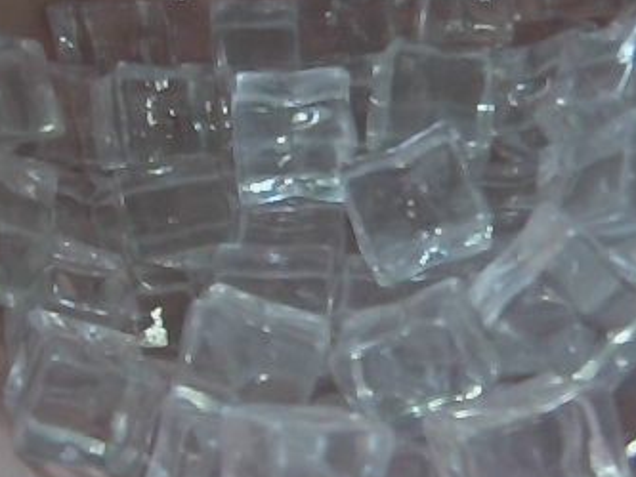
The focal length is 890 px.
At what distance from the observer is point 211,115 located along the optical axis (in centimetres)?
19.7

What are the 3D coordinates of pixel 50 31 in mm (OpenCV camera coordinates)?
(-63, -49, 208)

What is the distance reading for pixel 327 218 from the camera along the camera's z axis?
0.179 meters

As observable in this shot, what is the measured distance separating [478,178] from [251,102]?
48 mm

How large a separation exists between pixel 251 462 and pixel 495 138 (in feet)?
0.282

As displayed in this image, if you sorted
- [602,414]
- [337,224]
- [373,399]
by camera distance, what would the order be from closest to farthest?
1. [602,414]
2. [373,399]
3. [337,224]

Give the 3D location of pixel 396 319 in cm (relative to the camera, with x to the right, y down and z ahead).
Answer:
(1.4, 1.4, 15.6)

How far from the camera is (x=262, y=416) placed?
0.441 ft

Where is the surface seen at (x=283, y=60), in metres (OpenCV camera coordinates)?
(-0.008, -0.041, 0.204)

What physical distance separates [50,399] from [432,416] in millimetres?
68

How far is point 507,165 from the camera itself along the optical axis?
0.589ft

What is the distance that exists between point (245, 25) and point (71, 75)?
0.041m

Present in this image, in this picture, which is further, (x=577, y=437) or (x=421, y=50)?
(x=421, y=50)

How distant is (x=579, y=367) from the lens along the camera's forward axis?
0.143 metres

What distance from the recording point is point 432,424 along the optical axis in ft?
0.453

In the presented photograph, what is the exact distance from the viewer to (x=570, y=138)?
165mm

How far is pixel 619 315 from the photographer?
14.5cm

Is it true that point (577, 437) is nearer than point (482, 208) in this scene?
Yes

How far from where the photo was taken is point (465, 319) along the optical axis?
0.497 ft

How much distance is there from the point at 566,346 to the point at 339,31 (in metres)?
0.098

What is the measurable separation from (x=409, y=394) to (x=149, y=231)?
0.227ft

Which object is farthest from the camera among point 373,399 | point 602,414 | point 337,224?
point 337,224

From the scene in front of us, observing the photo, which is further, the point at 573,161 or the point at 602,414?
the point at 573,161
